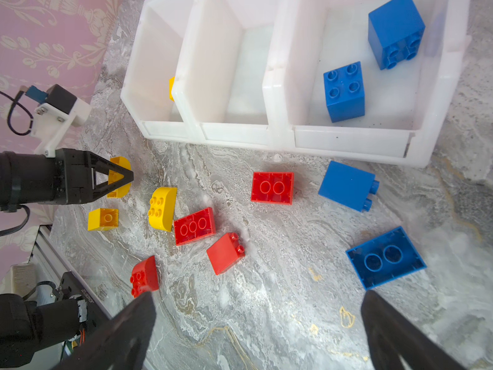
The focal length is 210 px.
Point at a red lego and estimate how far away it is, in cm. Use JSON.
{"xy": [195, 227], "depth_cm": 27.9}
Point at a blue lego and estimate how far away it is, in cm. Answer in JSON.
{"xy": [347, 185], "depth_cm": 18.3}
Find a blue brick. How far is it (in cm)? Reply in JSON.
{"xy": [386, 258], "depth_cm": 17.0}
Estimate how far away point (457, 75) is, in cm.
12.1
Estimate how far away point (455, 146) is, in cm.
17.7
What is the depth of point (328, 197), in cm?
18.9
